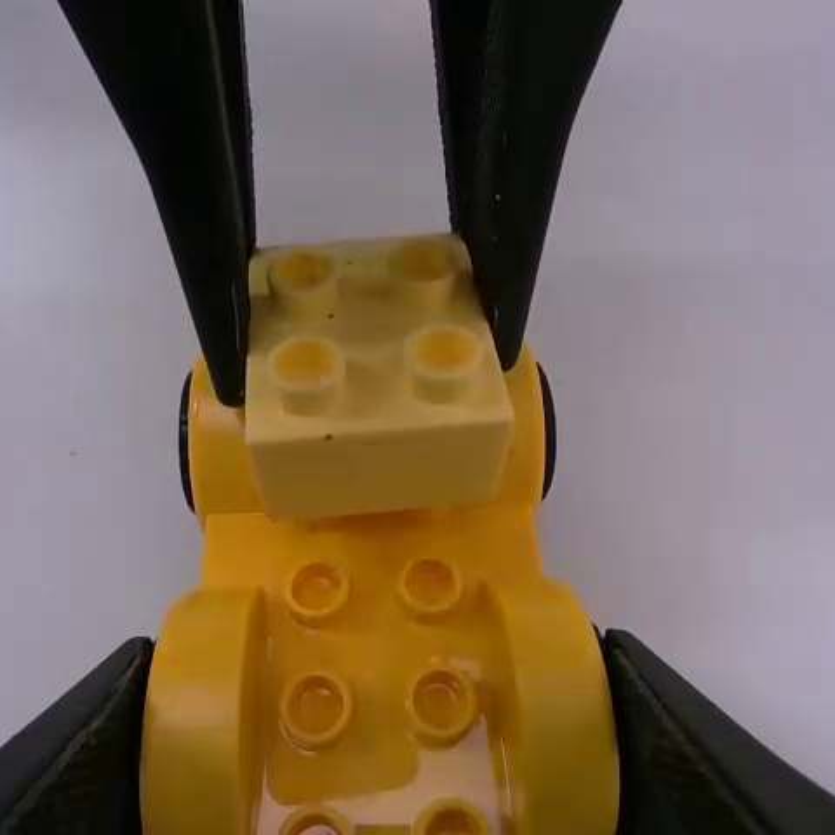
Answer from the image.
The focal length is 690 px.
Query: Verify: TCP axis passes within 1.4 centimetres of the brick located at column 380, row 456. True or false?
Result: False.
